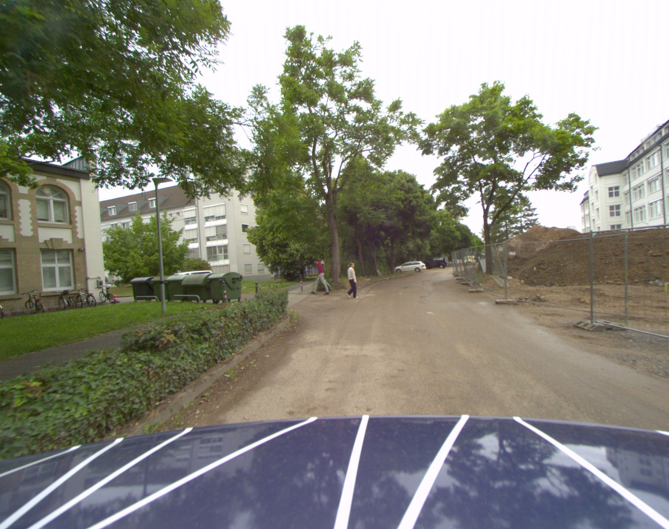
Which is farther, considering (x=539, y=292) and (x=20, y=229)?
(x=20, y=229)

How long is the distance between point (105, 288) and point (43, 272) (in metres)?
2.70

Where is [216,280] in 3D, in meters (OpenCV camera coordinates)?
(-4.99, 0.71, 13.48)

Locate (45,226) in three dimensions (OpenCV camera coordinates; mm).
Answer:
(-14958, -1980, 17349)

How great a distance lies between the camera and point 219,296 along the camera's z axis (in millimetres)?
13489

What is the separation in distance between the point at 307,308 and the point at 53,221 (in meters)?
15.6

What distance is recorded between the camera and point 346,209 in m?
20.6

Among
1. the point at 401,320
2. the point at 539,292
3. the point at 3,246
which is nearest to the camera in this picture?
the point at 401,320

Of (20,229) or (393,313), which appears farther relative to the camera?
(20,229)

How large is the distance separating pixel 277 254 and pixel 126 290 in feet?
50.7

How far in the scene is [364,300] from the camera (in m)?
13.5

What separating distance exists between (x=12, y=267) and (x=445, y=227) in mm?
62067

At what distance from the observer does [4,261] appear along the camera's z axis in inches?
655

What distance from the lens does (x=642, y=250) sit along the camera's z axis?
11.4 meters

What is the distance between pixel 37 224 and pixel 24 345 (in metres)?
13.4

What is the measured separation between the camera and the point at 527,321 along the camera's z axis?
7187mm

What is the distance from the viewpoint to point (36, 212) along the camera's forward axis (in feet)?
56.5

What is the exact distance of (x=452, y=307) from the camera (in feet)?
33.0

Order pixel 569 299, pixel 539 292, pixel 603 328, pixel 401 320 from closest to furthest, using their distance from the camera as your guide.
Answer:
pixel 603 328, pixel 401 320, pixel 569 299, pixel 539 292

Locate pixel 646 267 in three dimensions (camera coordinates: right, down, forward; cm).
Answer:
(1283, 11, 1068)

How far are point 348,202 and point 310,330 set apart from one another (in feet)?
45.0

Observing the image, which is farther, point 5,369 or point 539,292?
point 539,292

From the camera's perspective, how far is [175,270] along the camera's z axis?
3502 cm
